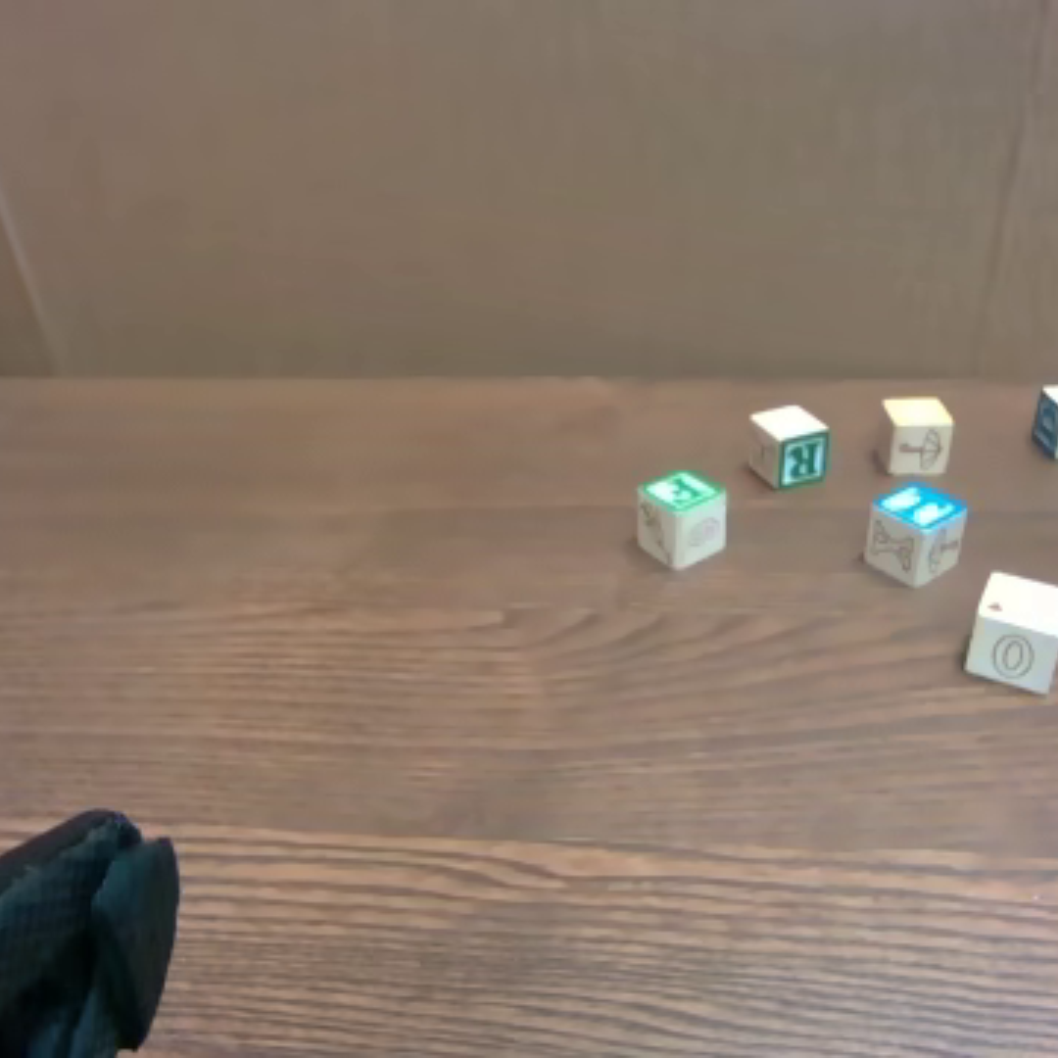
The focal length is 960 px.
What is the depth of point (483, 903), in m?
0.283
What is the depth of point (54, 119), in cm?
58.6
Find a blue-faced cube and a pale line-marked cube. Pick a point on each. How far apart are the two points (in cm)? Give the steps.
Blue-faced cube: pixel (918, 515), depth: about 40.3 cm
Pale line-marked cube: pixel (1024, 615), depth: about 34.5 cm
Difference across the image: about 4.2 cm
Depth difference = 40.3 - 34.5 = 5.8 cm
Distance = sqrt(difference across the image^2 + depth difference^2) = sqrt(4.2^2 + 5.8^2) = 7.2 cm
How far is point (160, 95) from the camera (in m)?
0.570
